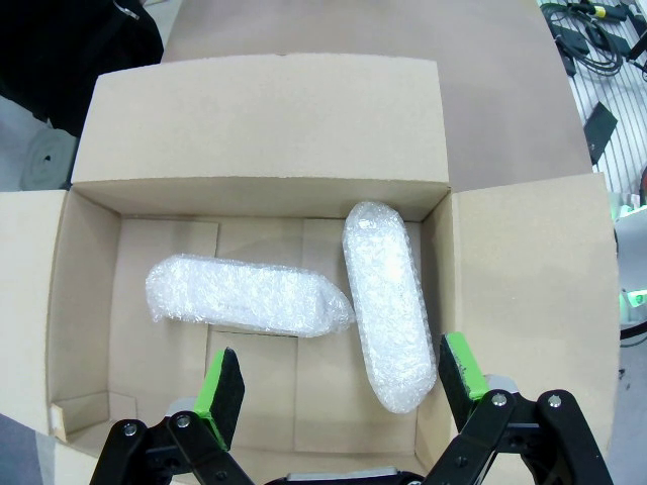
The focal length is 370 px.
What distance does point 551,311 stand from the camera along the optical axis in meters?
0.22

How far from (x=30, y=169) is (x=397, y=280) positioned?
4.200 feet

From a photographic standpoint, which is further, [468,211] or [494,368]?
[468,211]

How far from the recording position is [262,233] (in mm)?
378

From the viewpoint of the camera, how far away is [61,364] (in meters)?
0.28

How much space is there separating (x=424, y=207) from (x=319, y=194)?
99 millimetres

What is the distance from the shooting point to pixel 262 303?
28.7 centimetres

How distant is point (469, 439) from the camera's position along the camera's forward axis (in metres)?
0.07

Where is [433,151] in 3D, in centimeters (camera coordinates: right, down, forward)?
(9.0, -7.7, 28.1)

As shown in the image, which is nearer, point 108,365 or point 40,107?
point 108,365

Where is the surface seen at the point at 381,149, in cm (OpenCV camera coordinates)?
(4.7, -7.7, 28.2)

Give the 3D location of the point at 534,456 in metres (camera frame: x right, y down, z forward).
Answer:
(0.063, 0.062, 0.083)

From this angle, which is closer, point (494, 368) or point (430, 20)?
point (494, 368)

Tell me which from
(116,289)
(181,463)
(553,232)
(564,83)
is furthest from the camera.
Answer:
(564,83)

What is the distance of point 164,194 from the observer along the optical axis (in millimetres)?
321

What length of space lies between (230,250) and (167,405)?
183 millimetres

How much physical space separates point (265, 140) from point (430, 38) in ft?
1.02

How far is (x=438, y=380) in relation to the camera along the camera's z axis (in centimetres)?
28.8

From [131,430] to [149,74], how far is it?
0.33 meters

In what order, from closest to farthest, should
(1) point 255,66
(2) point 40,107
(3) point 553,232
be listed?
(3) point 553,232 < (1) point 255,66 < (2) point 40,107

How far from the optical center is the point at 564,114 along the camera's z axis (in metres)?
0.41

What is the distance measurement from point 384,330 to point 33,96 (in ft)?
2.04

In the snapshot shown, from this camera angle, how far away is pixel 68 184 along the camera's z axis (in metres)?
0.96
